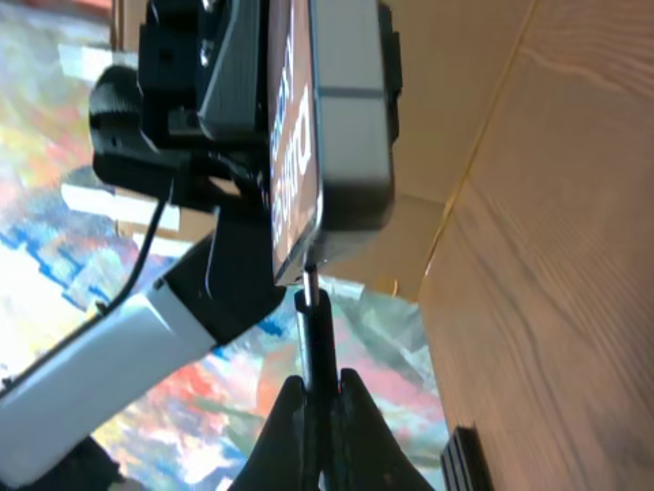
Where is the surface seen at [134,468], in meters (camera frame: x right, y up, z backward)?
(-0.537, -0.620, -1.203)

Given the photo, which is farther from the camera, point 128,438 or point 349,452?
point 128,438

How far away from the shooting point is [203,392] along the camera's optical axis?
1.05m

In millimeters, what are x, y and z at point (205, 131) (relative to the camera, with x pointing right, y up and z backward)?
(-43, 40, -154)

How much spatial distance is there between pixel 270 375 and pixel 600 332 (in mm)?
772

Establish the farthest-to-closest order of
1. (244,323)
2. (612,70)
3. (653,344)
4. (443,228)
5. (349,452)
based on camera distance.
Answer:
(443,228) > (612,70) > (653,344) > (244,323) > (349,452)

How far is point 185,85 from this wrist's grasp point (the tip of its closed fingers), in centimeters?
12.9

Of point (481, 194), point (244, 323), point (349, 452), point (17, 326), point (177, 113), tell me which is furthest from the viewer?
point (17, 326)

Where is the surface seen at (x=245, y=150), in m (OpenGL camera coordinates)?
(-0.032, 0.037, -0.173)

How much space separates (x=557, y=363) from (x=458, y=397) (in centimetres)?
21.3

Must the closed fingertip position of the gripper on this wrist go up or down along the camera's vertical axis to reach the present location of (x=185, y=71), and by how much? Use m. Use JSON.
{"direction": "up", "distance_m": 0.101}

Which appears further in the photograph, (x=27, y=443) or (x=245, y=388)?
(x=245, y=388)

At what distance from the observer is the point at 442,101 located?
0.70 m

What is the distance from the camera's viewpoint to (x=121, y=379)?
0.885 ft

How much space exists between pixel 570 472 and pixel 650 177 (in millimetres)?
238

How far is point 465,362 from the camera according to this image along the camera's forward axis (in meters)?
0.59

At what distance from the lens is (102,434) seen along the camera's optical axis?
1.14 m

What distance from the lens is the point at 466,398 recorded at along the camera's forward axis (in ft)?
1.86

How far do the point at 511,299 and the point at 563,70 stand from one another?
0.26 meters

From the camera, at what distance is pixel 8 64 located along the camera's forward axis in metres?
0.73

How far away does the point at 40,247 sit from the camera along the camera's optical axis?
2.945 feet

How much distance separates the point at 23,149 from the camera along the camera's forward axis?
0.80m

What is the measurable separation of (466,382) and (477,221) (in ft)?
0.75

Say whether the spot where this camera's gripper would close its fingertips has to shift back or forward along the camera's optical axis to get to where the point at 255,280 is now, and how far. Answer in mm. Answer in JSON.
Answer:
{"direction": "forward", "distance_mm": 153}

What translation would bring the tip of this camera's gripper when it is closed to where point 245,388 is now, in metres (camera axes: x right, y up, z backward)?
(-0.187, -0.300, -0.938)

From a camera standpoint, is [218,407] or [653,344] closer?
[653,344]

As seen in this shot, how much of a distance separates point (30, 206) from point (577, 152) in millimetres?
936
